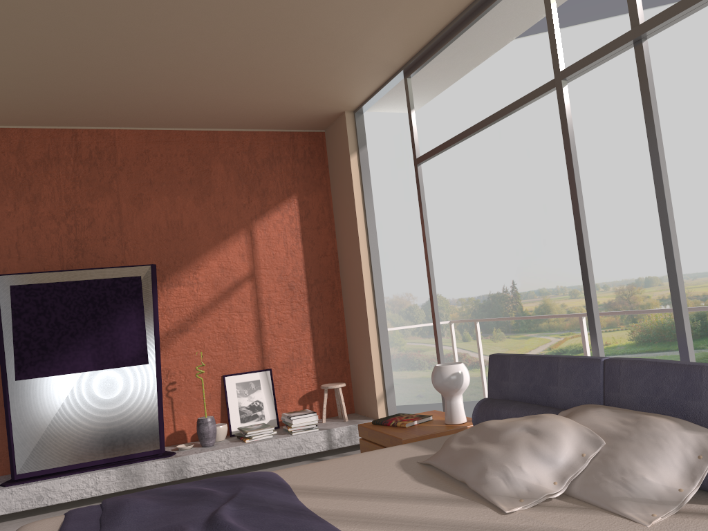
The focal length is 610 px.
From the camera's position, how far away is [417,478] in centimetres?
248

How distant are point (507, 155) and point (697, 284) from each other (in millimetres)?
7558

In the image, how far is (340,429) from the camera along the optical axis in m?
5.42

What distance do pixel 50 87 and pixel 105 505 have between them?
3296 mm

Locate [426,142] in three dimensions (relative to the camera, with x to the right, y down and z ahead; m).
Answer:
(2.71, -4.57, 22.81)

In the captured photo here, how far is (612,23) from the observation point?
828 inches

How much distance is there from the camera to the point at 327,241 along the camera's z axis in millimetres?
6196

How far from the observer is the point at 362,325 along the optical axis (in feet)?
18.9

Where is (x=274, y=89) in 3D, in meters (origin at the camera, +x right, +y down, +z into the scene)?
(-0.65, -1.45, 5.06)

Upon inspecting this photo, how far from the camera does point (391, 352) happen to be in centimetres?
2289

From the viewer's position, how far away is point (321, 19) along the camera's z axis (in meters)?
3.95

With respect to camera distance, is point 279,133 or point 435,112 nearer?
point 279,133

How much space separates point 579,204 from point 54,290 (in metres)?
3.94

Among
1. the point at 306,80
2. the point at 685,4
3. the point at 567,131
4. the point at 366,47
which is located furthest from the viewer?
the point at 306,80

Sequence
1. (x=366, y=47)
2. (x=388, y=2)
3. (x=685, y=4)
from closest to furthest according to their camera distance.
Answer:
(x=685, y=4)
(x=388, y=2)
(x=366, y=47)

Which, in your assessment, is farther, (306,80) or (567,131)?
(306,80)

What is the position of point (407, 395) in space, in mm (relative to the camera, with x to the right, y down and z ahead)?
(1978, 4786, 22634)

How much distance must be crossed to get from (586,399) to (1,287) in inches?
168

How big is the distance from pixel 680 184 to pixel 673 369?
20.6 meters

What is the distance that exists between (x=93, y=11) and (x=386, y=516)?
3197 mm

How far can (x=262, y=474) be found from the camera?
8.98ft

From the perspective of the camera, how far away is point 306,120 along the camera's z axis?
594 cm

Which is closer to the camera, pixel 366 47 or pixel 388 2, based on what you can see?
pixel 388 2
